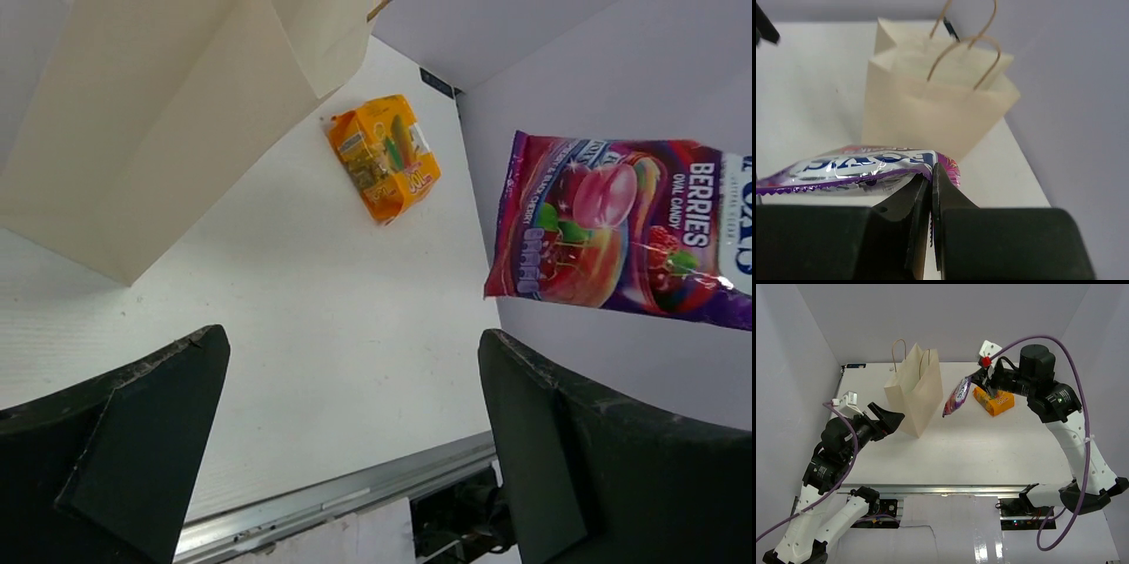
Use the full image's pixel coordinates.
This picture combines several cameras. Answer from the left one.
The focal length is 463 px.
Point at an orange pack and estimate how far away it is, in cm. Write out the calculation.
Position in the image: (385, 156)
Edge pixels: (359, 107), (415, 202)
Apparent span = √((415 - 359)² + (202 - 107)²) = 110 px
Physical span ≈ 15.3 cm
Depth = focal length · physical span / apparent span = 463 · 15.3 / 110 = 64.4 cm
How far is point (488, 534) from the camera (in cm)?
61.0
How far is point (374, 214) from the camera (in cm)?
68.7
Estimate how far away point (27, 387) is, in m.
0.353
